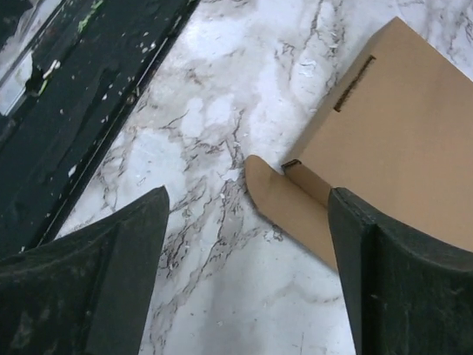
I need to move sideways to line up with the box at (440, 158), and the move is 5 inches to the right.
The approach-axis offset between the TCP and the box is 2 inches.
